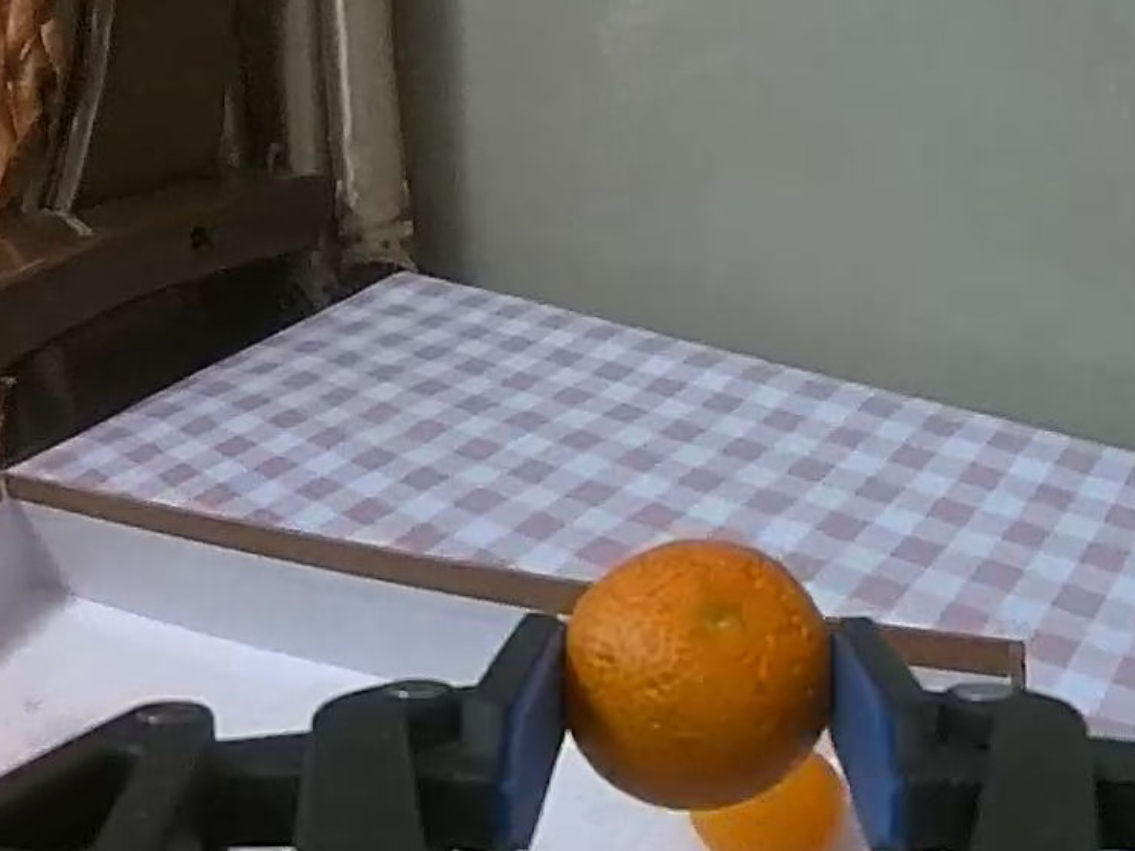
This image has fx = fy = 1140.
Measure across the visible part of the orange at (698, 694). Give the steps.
Actual size ≈ 3.2 cm
Edge pixels: (698, 542), (698, 807)
Size in pixels = 807 - 542 = 265 px
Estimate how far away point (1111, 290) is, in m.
0.462
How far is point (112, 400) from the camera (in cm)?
54.2
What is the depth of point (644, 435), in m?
0.459
